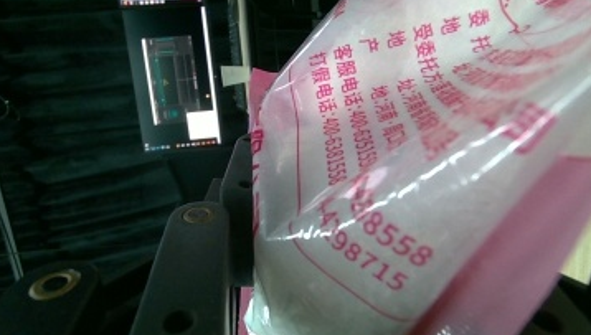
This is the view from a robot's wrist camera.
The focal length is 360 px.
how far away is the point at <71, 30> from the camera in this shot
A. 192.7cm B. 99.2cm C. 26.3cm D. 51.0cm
A
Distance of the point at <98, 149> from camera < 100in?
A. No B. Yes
B
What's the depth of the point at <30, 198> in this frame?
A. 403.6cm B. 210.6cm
B
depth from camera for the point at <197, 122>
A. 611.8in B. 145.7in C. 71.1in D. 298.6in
C
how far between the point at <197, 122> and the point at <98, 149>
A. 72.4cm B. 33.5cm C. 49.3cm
A
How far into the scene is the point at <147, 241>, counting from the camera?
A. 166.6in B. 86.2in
B
